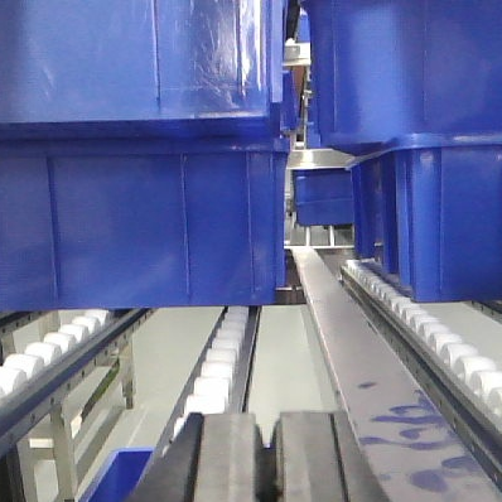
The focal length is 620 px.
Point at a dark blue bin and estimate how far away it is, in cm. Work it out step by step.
Position in the image: (81, 223)
Opposite edges: (113, 141), (115, 306)
Size in pixels = √((115 − 113)² + (306 − 141)²) = 165 px
True size ≈ 16.9 cm
Distance from the camera = focal length × true size / size in pixels = 620 × 16.9 / 165 = 63.5 cm
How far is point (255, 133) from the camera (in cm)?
59.6
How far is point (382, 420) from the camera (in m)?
0.314
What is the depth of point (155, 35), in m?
0.520
